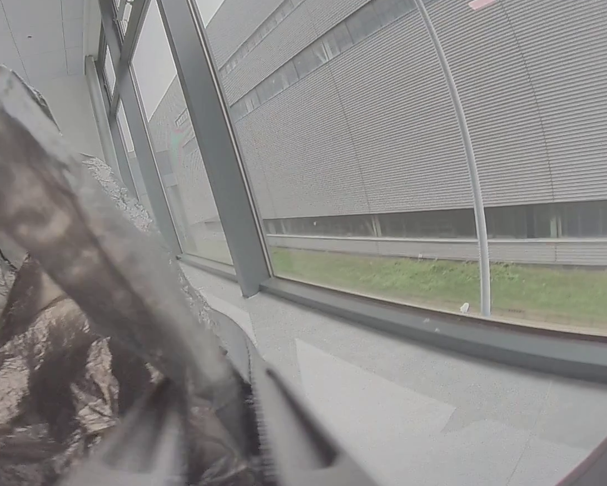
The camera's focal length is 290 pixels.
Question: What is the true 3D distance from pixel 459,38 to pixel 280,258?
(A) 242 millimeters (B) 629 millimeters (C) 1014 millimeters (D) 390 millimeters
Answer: (C)

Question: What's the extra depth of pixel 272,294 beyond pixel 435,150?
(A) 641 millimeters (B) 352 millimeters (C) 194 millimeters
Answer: (A)

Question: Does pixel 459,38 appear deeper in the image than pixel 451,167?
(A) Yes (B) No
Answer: (B)

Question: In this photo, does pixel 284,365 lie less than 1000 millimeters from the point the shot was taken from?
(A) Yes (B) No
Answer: (A)

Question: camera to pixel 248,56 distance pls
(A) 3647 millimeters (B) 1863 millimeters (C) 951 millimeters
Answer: (C)

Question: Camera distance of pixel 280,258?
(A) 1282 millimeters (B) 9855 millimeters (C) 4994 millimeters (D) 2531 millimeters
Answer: (A)

